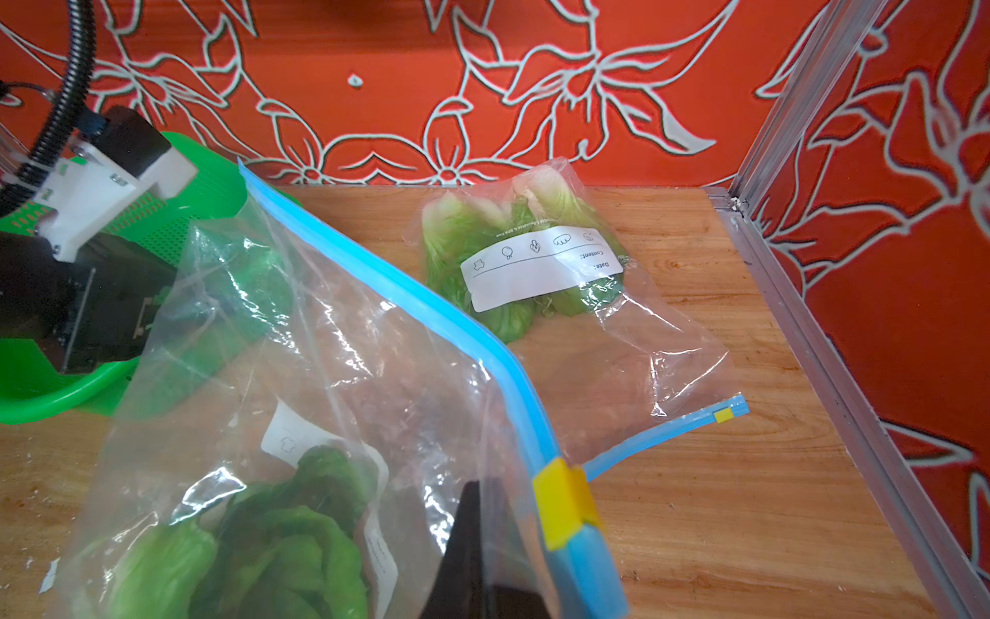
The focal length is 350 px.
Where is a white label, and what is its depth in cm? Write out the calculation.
Pixel: (538, 263)
Edges: (466, 282), (607, 244)
Apparent span = √((607 − 466)² + (282 − 244)²) = 146 px
Physical span ≈ 13.6 cm
Distance from the camera = focal length × physical span ÷ apparent span = 350 × 13.6 ÷ 146 = 32.6 cm
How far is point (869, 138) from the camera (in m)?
0.361
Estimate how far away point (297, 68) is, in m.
0.478
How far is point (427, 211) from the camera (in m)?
0.383
